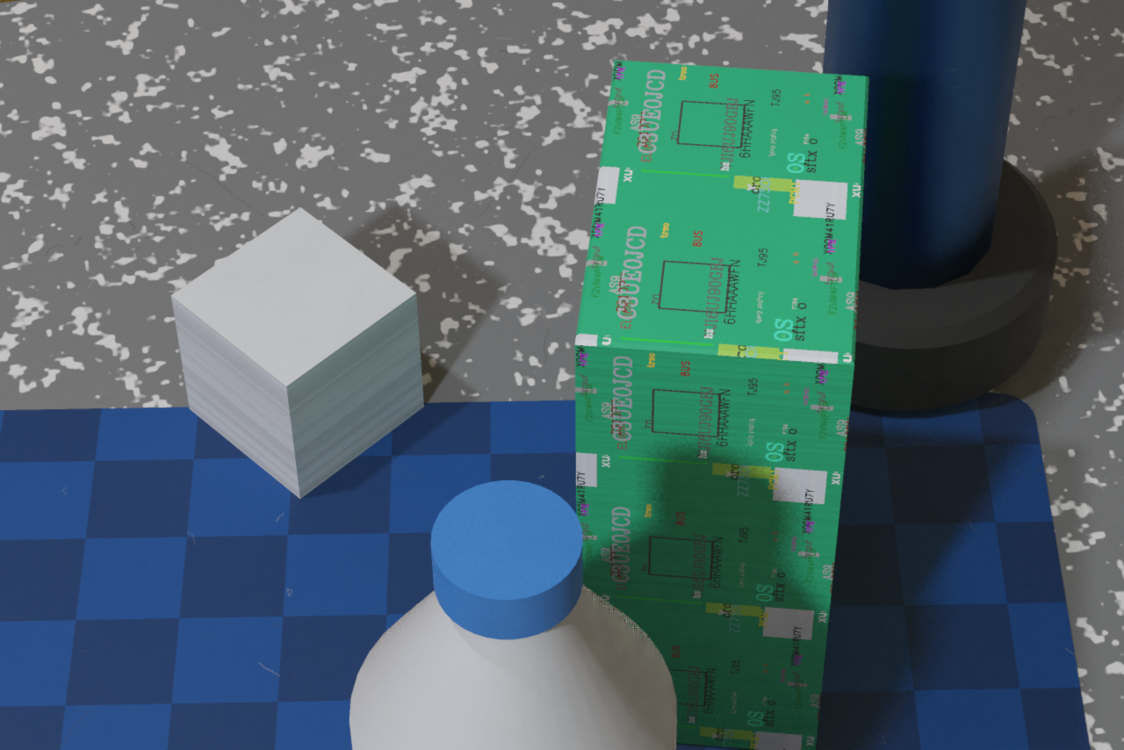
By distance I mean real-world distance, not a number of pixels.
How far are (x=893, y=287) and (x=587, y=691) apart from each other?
10.77 inches

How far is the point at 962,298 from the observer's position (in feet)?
2.691

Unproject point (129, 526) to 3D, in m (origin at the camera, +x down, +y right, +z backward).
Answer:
(0.043, -0.123, -0.812)

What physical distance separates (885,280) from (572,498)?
4.31 inches

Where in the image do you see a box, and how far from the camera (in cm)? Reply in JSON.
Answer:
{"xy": [722, 381], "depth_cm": 65.1}

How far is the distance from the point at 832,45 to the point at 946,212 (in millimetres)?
60

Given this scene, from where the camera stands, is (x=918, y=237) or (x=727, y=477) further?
(x=918, y=237)

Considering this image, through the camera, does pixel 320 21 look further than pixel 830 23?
Yes

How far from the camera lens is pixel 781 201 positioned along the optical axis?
2.215 feet

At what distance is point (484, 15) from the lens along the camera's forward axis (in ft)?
3.138

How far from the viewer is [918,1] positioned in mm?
742

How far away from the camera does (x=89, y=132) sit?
0.921 meters

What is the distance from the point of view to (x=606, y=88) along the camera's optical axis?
932 millimetres

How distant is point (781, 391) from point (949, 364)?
180 mm

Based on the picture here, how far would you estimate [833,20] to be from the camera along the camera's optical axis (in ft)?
2.536

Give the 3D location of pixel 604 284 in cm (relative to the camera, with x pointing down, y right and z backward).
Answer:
(-2.1, 1.0, -65.8)

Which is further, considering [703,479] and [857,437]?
[857,437]

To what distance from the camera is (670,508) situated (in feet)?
2.254
